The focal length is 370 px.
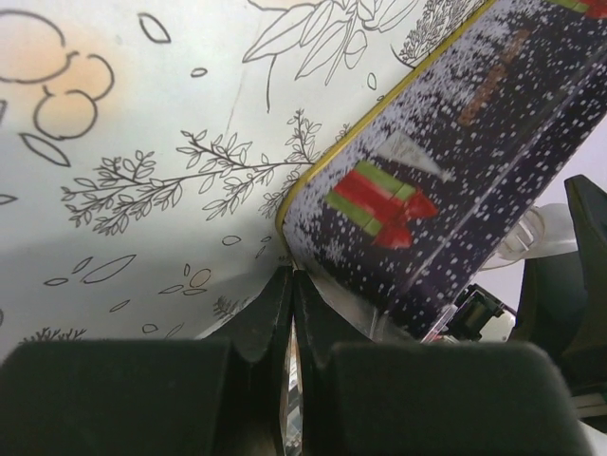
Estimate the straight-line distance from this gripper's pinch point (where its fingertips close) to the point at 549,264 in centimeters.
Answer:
15.1

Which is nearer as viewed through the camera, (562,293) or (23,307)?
(23,307)

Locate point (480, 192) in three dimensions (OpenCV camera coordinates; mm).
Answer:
(52, -11, 103)

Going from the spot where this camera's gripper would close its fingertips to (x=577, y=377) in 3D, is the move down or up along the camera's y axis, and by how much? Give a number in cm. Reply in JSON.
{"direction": "down", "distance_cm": 3.7}

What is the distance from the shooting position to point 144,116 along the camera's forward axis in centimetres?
6.2

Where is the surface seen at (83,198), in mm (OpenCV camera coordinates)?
(-36, -6, 63)

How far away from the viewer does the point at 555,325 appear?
7.22 inches

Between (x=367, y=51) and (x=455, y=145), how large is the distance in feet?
0.12

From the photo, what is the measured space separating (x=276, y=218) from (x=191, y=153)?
48 millimetres

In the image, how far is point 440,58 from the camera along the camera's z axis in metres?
0.12

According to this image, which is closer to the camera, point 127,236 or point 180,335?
point 127,236

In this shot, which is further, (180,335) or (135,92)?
(180,335)

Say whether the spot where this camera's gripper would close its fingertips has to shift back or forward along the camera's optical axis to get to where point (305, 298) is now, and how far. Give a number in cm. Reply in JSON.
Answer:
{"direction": "back", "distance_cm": 4.2}

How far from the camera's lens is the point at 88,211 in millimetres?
65

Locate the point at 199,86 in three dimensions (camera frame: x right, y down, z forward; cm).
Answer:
(-1.7, -2.6, 6.6)

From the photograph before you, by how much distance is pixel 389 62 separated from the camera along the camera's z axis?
11.0 cm

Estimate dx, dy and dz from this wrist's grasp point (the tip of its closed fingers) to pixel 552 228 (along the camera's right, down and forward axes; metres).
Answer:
(0.137, -0.020, 0.046)

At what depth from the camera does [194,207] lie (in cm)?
8.6

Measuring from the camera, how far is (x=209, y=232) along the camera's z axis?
9.6cm

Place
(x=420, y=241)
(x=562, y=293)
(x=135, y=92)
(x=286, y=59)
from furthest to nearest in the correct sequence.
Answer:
(x=562, y=293) → (x=420, y=241) → (x=286, y=59) → (x=135, y=92)

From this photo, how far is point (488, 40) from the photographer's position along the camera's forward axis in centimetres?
12.1

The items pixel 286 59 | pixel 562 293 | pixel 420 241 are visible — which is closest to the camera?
pixel 286 59

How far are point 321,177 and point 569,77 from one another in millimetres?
79

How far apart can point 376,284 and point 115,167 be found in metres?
0.07

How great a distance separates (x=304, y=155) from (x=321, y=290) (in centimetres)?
5.1

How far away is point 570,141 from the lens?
0.351 ft
